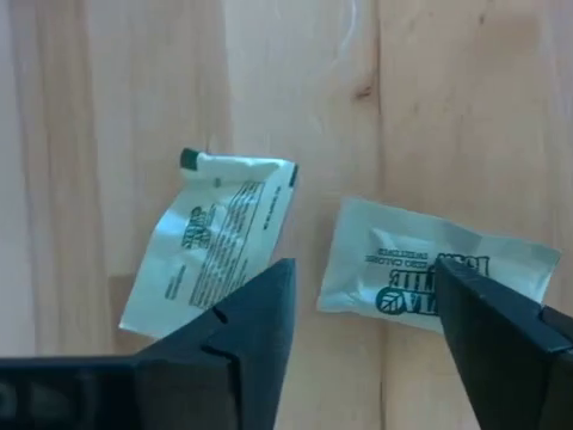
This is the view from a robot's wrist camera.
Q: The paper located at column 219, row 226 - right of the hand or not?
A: no
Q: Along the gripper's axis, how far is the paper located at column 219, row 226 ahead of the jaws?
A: 0.008 m
